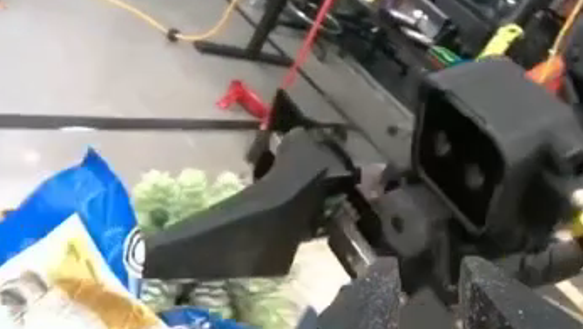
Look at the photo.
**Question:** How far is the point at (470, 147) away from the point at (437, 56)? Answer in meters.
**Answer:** Somewhere around 2.055 meters.

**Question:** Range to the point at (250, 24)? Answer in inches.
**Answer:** It's 141.0 inches away.

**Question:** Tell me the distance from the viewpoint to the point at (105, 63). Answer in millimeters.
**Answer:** Looks like 2451 millimeters.

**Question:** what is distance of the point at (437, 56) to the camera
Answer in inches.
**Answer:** The depth is 83.7 inches.

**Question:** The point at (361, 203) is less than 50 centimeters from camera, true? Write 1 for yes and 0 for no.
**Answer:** 1

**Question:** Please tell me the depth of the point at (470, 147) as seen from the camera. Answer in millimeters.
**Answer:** That's 183 millimeters.

